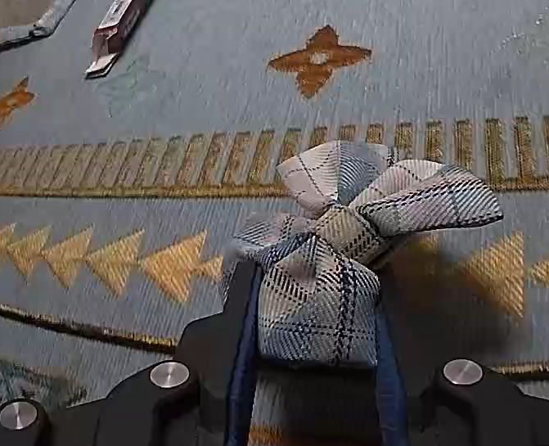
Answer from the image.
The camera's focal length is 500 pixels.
(1) Is it pixel x=152, y=69 or pixel x=223, y=229 that's closer to the camera?
Solution: pixel x=223, y=229
(2) Is pixel x=357, y=60 nearer to the camera than pixel x=427, y=135, or the other way round?
Solution: pixel x=427, y=135
(3) what is distance of pixel x=306, y=131 to the camera
Solution: 7.4 inches
(4) Estimate the real-world distance between pixel x=152, y=69 and pixel x=306, y=131.
Solution: 4.0 inches
